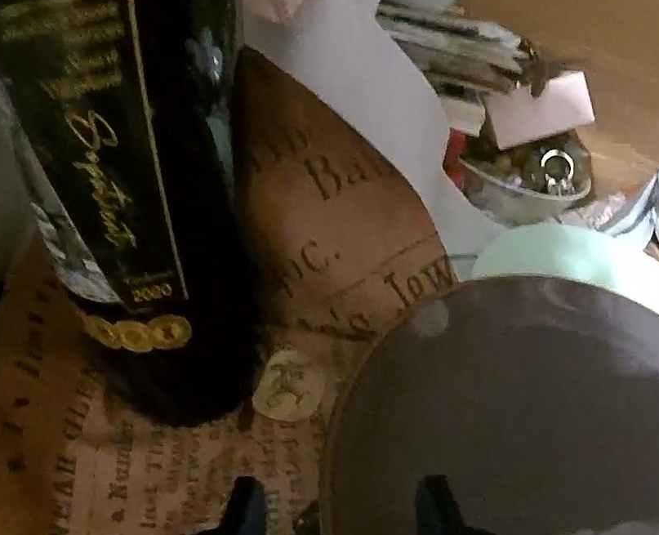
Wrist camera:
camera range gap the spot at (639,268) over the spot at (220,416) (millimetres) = 83
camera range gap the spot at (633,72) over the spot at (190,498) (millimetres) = 153
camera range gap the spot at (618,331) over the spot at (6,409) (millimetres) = 39
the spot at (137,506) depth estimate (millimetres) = 163
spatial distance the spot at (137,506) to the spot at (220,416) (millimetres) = 50
